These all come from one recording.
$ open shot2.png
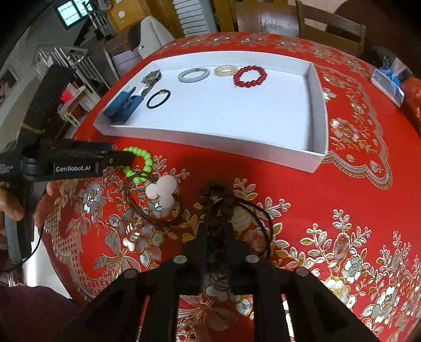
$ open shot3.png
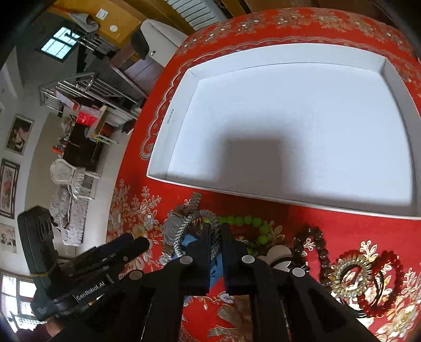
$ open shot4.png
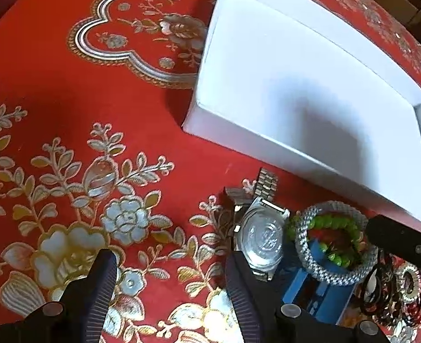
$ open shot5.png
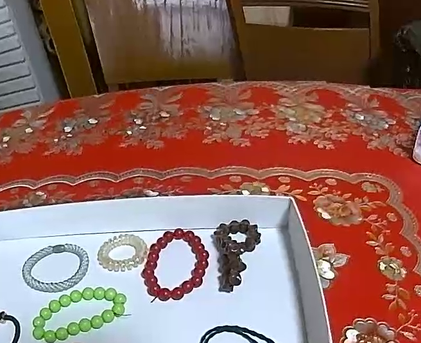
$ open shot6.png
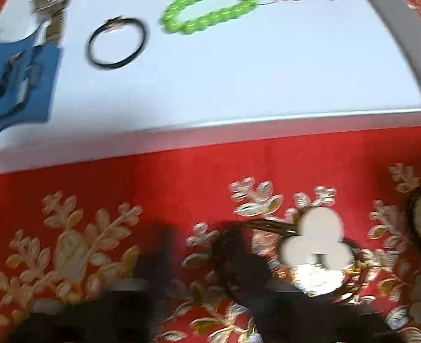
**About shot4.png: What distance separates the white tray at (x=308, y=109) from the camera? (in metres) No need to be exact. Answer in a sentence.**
The z-distance from the camera to the white tray at (x=308, y=109) is 0.23 m.

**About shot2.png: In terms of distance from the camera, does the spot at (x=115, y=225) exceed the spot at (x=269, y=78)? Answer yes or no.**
no

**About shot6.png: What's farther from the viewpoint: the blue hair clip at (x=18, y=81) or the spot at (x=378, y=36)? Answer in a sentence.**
Of the pair the blue hair clip at (x=18, y=81) and the spot at (x=378, y=36), the one farther out is the spot at (x=378, y=36).

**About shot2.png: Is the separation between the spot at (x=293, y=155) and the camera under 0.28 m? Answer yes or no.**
yes

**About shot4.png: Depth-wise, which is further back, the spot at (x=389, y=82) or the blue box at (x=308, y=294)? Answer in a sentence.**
Of the spot at (x=389, y=82) and the blue box at (x=308, y=294), the one with the larger depth is the spot at (x=389, y=82).

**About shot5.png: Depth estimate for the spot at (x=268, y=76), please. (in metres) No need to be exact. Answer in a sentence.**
The spot at (x=268, y=76) lies at roughly 0.95 m from the camera.

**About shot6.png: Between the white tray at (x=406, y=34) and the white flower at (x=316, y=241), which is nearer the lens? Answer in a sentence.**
The nearer to the camera, of the white flower at (x=316, y=241) and the white tray at (x=406, y=34), is the white flower.

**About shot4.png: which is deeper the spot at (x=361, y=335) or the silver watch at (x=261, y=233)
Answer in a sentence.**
From the camera's viewpoint, the farther of the spot at (x=361, y=335) and the silver watch at (x=261, y=233) is the silver watch at (x=261, y=233).

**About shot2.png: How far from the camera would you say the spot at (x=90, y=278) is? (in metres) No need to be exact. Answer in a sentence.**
Seen from the camera, the spot at (x=90, y=278) lies at a depth of 0.14 m.

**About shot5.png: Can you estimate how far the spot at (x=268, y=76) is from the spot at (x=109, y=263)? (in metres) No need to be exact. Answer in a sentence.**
The spot at (x=109, y=263) and the spot at (x=268, y=76) sit about 0.75 m from each other.

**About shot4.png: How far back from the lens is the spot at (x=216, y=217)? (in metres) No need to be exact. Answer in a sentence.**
The spot at (x=216, y=217) has a depth from the camera of 0.17 m.

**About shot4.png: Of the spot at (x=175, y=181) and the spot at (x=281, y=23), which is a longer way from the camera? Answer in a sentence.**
As for the spot at (x=175, y=181) and the spot at (x=281, y=23), the farther away is the spot at (x=281, y=23).

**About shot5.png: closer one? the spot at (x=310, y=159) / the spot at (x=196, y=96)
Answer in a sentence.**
In the depth comparison of the spot at (x=310, y=159) and the spot at (x=196, y=96), the closer one is the spot at (x=310, y=159).

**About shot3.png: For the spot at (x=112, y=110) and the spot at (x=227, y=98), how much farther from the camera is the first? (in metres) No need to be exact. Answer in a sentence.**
Depth-wise, the spot at (x=112, y=110) exceeds the spot at (x=227, y=98) by 1.70 m.

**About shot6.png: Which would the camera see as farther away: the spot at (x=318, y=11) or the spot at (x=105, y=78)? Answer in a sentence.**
From the camera's viewpoint, the farther of the spot at (x=318, y=11) and the spot at (x=105, y=78) is the spot at (x=318, y=11).

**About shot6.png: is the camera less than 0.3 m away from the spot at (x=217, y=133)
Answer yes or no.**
yes

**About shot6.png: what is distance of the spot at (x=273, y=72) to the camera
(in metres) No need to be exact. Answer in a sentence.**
The distance from the camera to the spot at (x=273, y=72) is 0.16 m.

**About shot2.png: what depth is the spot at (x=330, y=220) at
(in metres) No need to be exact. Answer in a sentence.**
The z-distance from the camera to the spot at (x=330, y=220) is 0.12 m.

